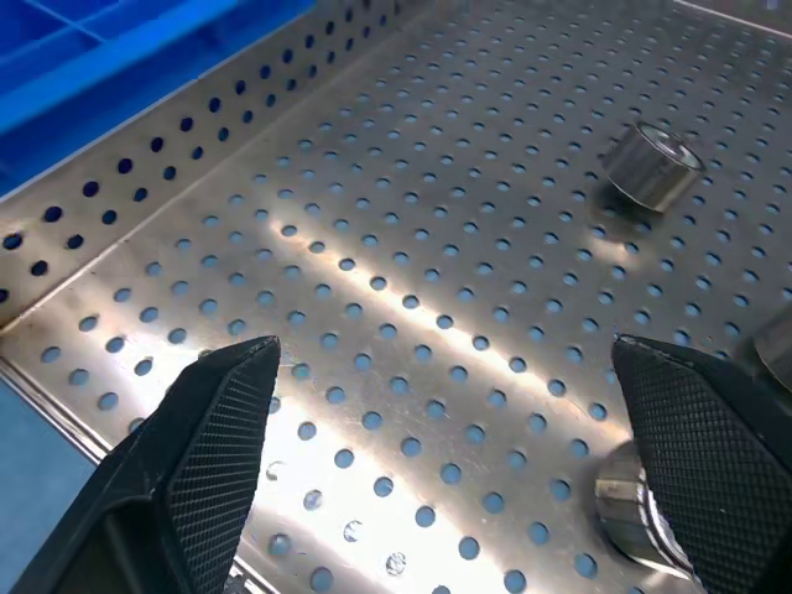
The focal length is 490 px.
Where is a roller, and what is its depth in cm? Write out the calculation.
Pixel: (651, 165)
Edges: (623, 134), (681, 192)
Size in pixels = √((681 - 623)² + (192 - 134)²) = 82 px
Physical size ≈ 3.6 cm
Distance from the camera = focal length × physical size / size in pixels = 490 × 3.6 / 82 = 21.5 cm
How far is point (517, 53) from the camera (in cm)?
30.6
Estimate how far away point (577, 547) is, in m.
0.155
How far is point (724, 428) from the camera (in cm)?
6.8
